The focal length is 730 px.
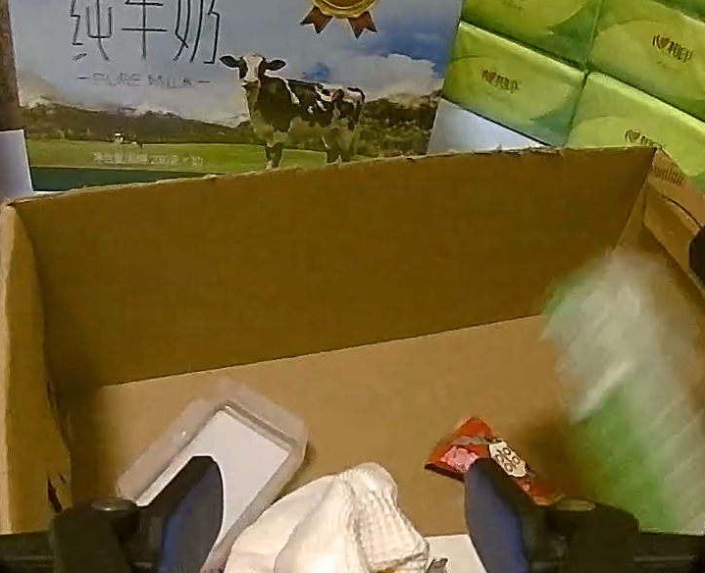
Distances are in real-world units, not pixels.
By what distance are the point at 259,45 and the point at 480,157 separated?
16.1 cm

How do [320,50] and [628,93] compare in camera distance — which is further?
[628,93]

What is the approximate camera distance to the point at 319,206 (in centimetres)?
32.9

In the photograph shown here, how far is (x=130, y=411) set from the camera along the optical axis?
1.182ft

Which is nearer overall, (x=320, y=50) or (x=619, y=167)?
(x=619, y=167)

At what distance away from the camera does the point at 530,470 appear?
0.368 m

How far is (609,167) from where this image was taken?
37.0 cm

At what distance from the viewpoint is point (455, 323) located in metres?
0.429

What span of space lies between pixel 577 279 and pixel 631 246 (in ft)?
0.135

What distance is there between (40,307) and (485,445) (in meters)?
0.230

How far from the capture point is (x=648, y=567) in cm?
8.9

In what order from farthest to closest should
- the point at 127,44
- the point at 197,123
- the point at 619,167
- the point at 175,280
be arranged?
1. the point at 197,123
2. the point at 127,44
3. the point at 619,167
4. the point at 175,280

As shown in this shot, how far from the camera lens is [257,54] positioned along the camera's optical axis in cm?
41.9

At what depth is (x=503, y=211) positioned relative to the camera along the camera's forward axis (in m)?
0.370

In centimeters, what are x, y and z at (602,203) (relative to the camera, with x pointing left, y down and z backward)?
(-13.9, -4.6, -39.0)

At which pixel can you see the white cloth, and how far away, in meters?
(343, 560), 0.232 meters

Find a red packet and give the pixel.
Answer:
[471, 457]

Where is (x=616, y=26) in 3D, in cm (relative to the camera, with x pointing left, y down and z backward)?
(-19.9, -19.6, -50.3)

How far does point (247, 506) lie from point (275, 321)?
96 mm
